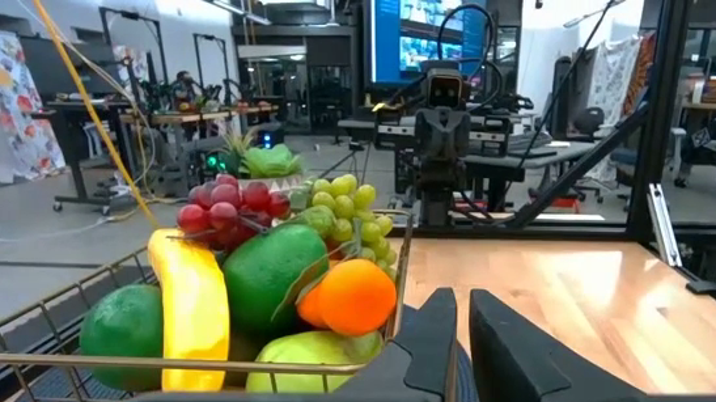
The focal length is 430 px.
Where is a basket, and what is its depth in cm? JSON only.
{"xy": [45, 360], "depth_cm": 19.3}
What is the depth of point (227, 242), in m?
0.294
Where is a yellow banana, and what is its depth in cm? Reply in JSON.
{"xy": [196, 312], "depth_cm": 23.5}
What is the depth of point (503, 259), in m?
0.664
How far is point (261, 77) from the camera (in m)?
5.298
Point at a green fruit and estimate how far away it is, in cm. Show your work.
Position in the image: (266, 263)
Edge pixels: (242, 330), (291, 224)
Size in the image = √((291 - 242)² + (330 - 224)²) = 117 px
Physical size ≈ 7.7 cm
Distance from the camera = focal length · physical size / size in the image = 430 · 7.7 / 117 = 28.3 cm
